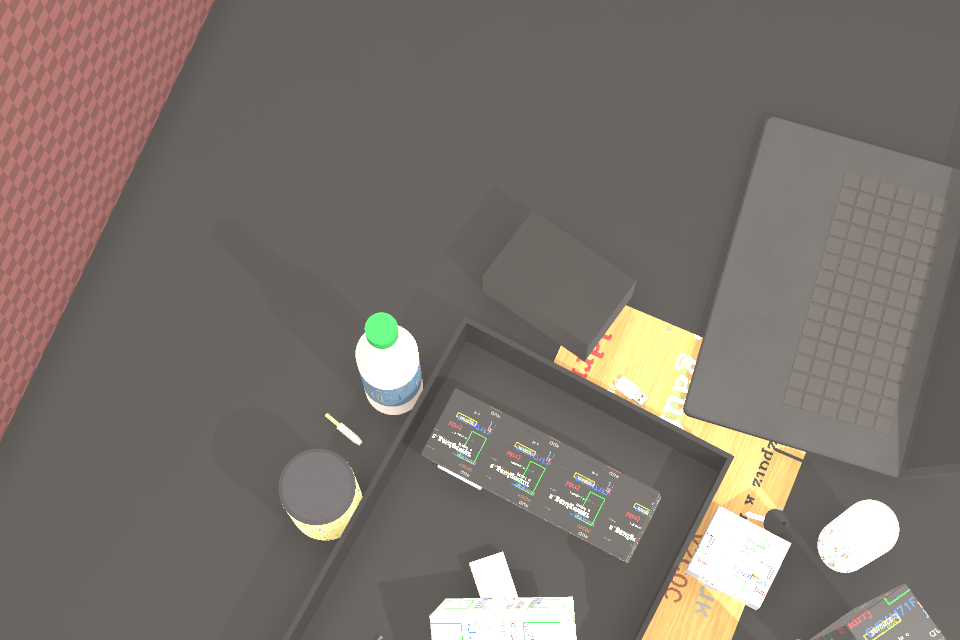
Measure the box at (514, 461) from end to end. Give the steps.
Real size ≈ 22.5 cm
Opposite edges: (437, 421), (645, 528)
Apparent size = √((645 - 437)² + (528 - 421)²) = 234 px
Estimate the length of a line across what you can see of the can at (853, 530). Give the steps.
Real size ≈ 5.1 cm
Opposite edges: (842, 513), (873, 559)
Apparent size = √((873 - 842)² + (559 - 513)²) = 55 px
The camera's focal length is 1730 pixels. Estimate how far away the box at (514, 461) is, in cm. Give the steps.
Distance = focal length × real size / apparent size = 1730 × 22.5 / 234 = 166.3 cm
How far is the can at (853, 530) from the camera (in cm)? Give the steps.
Distance = focal length × real size / apparent size = 1730 × 5.1 / 55 = 160.4 cm
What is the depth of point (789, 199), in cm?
182.1
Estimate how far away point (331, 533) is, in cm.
169.8
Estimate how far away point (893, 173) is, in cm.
182.9
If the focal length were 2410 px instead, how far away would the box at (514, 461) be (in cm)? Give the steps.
Distance = focal length × real size / apparent size = 2410 × 22.5 / 234 = 231.7 cm
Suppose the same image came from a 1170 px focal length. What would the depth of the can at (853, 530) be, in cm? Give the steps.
Distance = focal length × real size / apparent size = 1170 × 5.1 / 55 = 108.5 cm
